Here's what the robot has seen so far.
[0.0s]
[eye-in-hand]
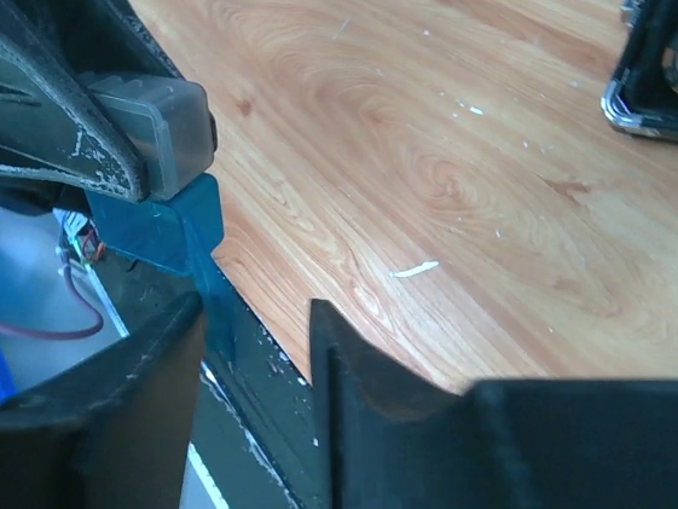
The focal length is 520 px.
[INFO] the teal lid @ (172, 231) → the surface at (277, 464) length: 0.279m
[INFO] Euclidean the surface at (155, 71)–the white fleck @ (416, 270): 0.231m
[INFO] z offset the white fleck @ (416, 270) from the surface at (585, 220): 0.046m
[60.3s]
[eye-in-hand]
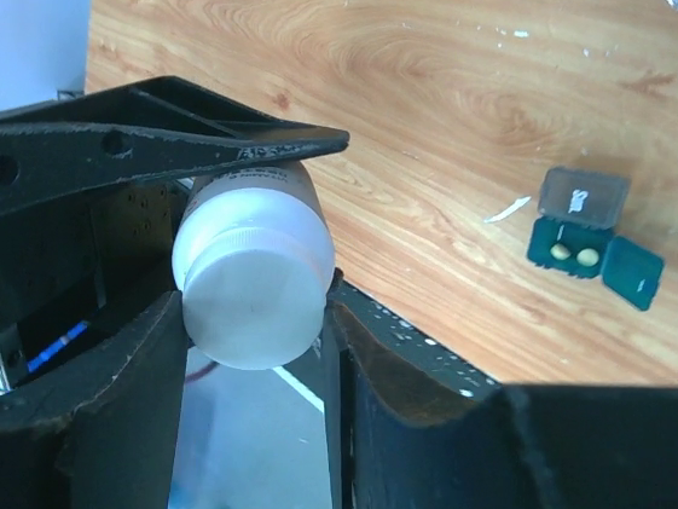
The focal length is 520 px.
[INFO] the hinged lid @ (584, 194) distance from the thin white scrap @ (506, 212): 0.057m
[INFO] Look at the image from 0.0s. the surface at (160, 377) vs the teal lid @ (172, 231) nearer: The surface at (160, 377)
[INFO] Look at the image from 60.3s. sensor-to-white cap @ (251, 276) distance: 0.132m
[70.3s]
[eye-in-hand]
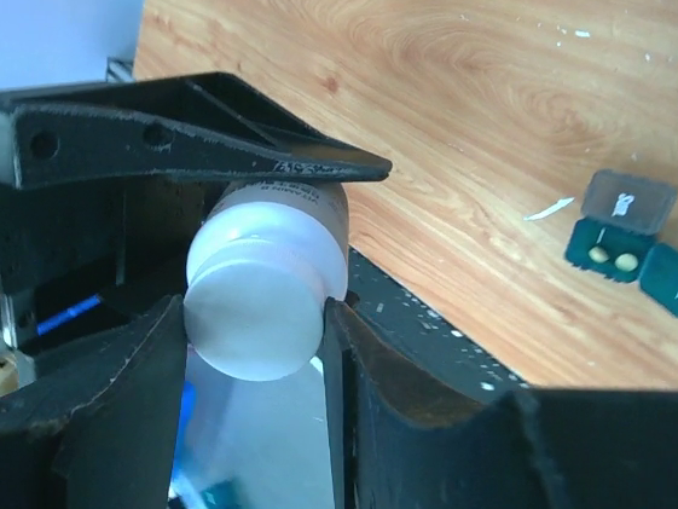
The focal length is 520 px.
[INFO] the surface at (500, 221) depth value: 0.373m
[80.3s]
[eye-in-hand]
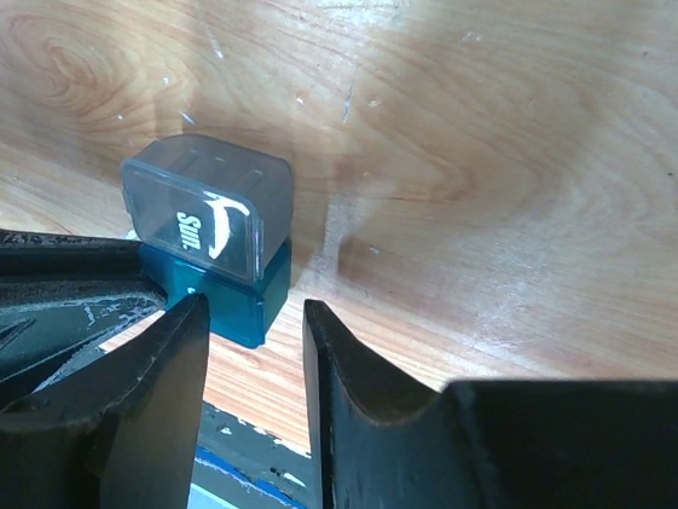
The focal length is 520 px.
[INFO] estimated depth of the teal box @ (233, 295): 0.133m
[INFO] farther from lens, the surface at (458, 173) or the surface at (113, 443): The surface at (458, 173)
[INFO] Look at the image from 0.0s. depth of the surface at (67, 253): 0.547m
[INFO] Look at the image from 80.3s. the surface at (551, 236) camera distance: 0.117m
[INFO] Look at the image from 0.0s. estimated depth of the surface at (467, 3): 0.344m
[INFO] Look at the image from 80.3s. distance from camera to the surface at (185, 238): 0.126m
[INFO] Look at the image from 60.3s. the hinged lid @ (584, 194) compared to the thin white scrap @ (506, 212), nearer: The hinged lid
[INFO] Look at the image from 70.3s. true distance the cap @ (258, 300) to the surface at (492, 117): 0.285m
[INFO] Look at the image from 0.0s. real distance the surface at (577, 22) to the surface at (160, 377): 0.313m
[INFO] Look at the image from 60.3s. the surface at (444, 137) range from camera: 0.361m
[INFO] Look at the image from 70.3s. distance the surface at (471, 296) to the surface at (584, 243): 0.093m
